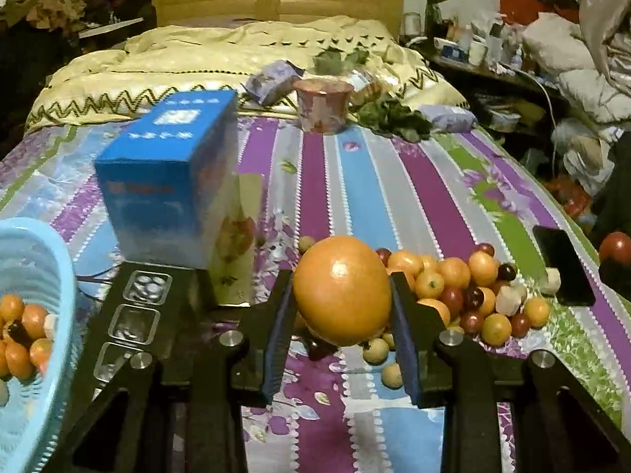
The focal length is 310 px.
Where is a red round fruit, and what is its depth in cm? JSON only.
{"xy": [452, 296], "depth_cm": 30.1}
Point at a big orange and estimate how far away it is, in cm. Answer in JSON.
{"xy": [342, 289], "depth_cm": 9.5}
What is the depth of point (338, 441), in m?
0.202
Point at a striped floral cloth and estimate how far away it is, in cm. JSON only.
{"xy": [339, 447], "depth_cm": 19.7}
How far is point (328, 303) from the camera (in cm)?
9.4
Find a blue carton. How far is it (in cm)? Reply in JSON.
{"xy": [168, 180], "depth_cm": 18.6}
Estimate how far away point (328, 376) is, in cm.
26.1
